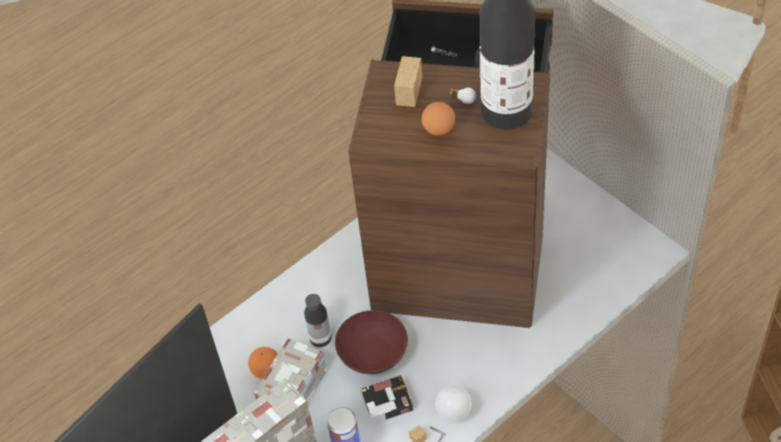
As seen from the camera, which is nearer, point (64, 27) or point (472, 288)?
point (472, 288)

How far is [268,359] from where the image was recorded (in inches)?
96.42

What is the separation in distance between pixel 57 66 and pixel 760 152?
7.642 feet

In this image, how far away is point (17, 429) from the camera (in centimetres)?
350.8

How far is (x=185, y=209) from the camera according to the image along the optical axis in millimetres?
3946

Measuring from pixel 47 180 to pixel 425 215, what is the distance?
6.926 ft

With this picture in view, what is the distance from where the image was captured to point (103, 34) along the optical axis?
14.607ft

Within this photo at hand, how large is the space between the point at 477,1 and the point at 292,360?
2.302 m

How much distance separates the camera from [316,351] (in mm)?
2434

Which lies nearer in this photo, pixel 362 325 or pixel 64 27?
pixel 362 325

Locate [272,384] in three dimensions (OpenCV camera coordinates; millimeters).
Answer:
(-221, 305, 2396)

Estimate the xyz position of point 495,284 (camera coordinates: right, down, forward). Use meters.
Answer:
(0.199, 0.119, 2.418)

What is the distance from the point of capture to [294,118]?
415.0 centimetres

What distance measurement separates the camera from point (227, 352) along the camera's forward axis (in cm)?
253.1

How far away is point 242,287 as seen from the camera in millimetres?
3750

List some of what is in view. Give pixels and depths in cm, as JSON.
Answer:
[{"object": "bottle", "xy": [317, 321], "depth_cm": 245.1}, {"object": "ball", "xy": [438, 118], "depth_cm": 215.3}]

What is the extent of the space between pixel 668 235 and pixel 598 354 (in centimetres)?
64.0

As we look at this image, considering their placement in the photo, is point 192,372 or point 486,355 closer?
point 192,372
